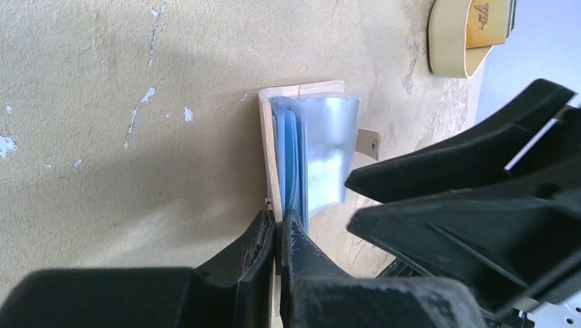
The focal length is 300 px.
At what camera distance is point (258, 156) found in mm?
195

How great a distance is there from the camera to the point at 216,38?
15.7cm

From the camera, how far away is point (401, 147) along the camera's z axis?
14.07 inches

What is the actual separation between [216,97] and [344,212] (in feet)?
0.589

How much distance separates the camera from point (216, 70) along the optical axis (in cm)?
16.1

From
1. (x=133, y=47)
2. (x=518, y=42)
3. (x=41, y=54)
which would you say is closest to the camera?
(x=41, y=54)

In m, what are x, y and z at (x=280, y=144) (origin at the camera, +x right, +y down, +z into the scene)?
(-0.004, -0.009, 0.132)

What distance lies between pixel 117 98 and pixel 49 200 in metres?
0.049

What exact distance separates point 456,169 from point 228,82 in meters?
0.139

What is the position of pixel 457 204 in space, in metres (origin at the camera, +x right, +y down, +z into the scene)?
(0.073, 0.017, 0.126)

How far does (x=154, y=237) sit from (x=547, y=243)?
18.4 centimetres

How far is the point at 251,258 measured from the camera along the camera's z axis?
0.084 meters

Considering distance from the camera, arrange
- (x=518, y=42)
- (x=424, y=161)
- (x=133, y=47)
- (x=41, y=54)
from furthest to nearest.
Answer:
(x=518, y=42)
(x=424, y=161)
(x=133, y=47)
(x=41, y=54)

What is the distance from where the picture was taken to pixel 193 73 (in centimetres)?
15.2

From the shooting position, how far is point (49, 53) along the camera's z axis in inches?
4.34

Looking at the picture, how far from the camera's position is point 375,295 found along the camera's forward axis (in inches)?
1.21

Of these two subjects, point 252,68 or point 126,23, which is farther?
point 252,68

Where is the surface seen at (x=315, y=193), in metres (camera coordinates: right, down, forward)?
(0.019, 0.023, 0.224)

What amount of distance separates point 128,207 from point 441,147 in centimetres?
16.8

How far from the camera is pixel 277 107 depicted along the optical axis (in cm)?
13.4

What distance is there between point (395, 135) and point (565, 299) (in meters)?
0.228

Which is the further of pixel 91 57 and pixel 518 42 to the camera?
pixel 518 42

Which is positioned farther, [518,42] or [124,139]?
[518,42]
